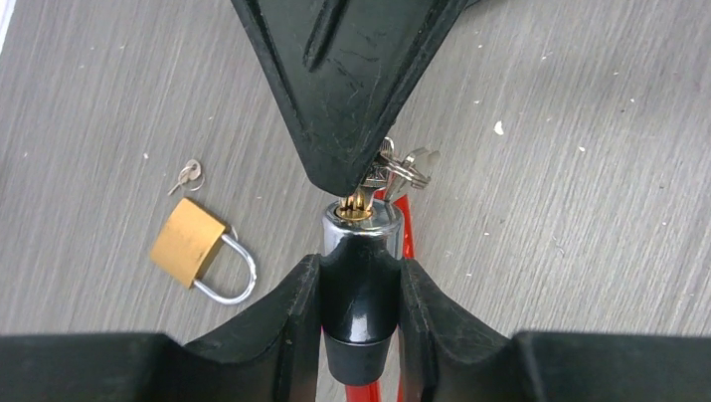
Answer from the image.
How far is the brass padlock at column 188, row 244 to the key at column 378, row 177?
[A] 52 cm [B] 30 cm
[B] 30 cm
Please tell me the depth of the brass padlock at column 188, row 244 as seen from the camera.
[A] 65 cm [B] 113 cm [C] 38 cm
[C] 38 cm
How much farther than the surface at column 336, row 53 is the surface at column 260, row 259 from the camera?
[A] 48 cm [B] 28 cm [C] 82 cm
[B] 28 cm
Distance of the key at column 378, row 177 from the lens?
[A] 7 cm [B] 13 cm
[B] 13 cm
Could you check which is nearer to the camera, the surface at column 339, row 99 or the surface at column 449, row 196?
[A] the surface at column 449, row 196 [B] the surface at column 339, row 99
[B] the surface at column 339, row 99
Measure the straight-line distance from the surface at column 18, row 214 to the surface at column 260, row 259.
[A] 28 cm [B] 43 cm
[A] 28 cm
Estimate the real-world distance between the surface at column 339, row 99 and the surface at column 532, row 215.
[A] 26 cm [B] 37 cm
[A] 26 cm
